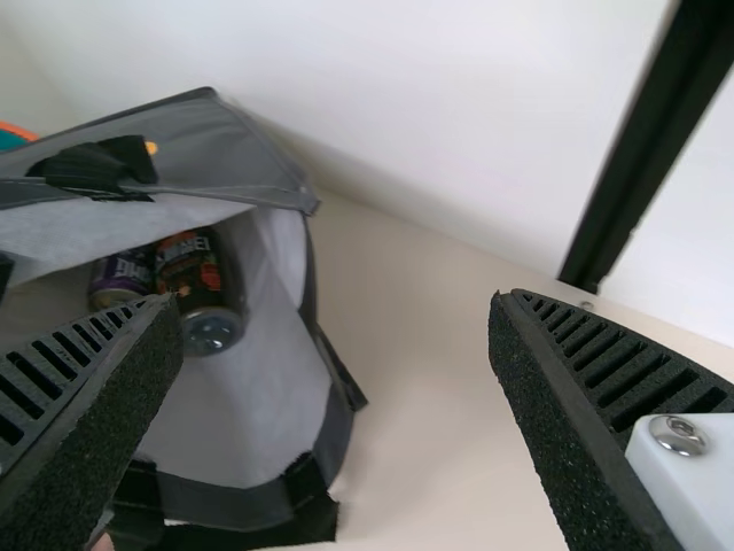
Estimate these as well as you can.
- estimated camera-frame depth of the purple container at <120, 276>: 41.0 cm
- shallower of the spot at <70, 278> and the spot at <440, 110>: the spot at <440, 110>
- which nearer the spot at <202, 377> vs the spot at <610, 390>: the spot at <610, 390>
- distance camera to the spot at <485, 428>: 36.8 cm
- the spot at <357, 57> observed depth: 38.2 cm
